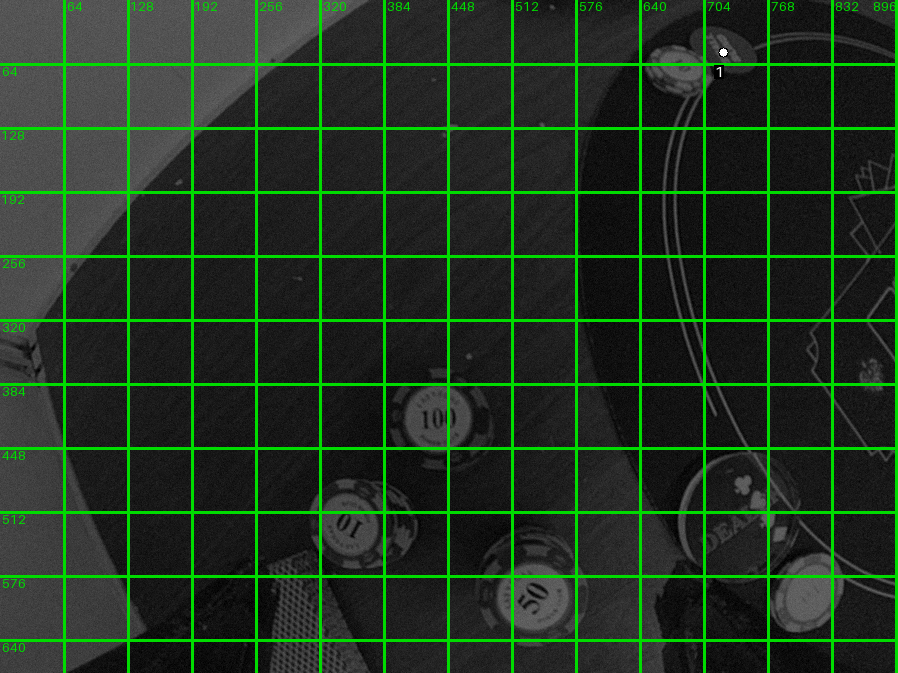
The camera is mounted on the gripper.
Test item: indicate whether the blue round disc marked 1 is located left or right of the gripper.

right

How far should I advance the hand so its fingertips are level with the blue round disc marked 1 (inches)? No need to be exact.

9

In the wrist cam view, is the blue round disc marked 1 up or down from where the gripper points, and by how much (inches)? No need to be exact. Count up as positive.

7

